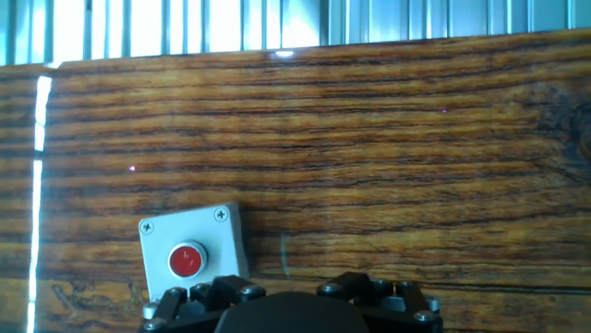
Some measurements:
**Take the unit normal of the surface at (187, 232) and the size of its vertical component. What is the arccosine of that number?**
3 degrees.

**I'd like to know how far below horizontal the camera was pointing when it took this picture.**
87 degrees.

